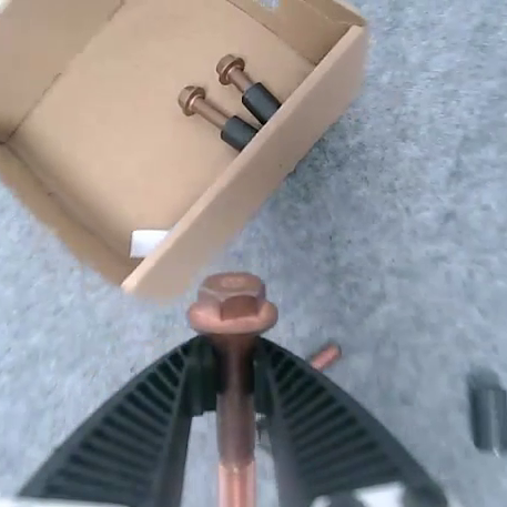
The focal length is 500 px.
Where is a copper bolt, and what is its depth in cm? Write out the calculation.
Location: (230, 67)
Edges: (225, 55), (239, 90)
Size in pixels = √((239 − 225)² + (90 − 55)²) = 38 px
Actual size ≈ 2.4 cm
Distance = focal length × actual size / size in pixels = 500 × 2.4 / 38 = 31.6 cm
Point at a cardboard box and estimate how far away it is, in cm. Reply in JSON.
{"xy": [62, 93], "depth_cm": 36.2}
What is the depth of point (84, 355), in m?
0.328
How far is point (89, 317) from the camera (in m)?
0.332
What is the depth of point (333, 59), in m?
0.256
